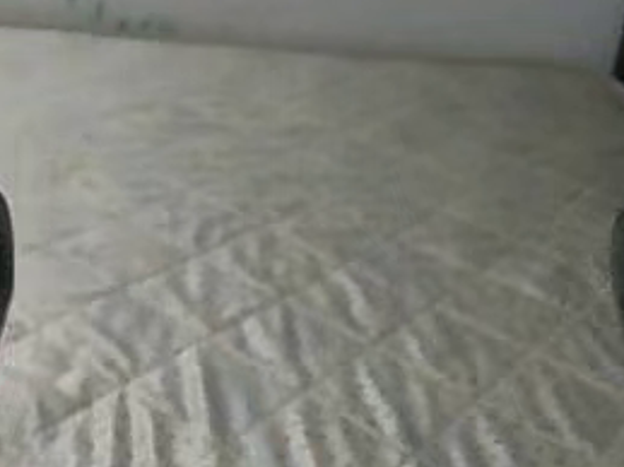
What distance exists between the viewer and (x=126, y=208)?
941 millimetres

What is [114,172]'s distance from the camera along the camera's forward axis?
100.6 cm

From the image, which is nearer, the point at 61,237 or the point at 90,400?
the point at 90,400

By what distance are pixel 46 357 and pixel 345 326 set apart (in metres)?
0.249

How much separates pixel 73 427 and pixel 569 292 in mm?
491

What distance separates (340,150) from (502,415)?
0.450 metres

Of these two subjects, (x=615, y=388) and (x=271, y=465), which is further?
(x=615, y=388)

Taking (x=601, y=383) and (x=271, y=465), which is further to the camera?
(x=601, y=383)

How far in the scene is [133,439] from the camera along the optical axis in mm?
673

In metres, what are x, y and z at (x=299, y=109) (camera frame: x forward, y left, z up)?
(1.222, 0.017, 0.157)

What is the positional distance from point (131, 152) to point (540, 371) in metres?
0.487

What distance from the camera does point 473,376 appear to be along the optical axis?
31.57 inches

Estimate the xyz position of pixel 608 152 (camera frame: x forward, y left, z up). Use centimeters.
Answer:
(123.9, -36.8, 10.2)

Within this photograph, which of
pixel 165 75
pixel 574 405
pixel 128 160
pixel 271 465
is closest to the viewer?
pixel 271 465

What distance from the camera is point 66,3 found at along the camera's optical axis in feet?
4.424

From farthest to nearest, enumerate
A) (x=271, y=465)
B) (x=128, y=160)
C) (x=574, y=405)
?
1. (x=128, y=160)
2. (x=574, y=405)
3. (x=271, y=465)

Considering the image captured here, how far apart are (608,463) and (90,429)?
0.376 m

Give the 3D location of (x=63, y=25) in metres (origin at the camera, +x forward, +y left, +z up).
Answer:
(1.361, 0.357, 0.298)

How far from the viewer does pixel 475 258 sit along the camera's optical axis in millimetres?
963

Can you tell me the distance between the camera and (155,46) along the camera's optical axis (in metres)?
1.346

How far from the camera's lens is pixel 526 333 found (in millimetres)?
866

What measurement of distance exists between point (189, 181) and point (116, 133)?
0.130 metres

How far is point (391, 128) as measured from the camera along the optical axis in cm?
121.1
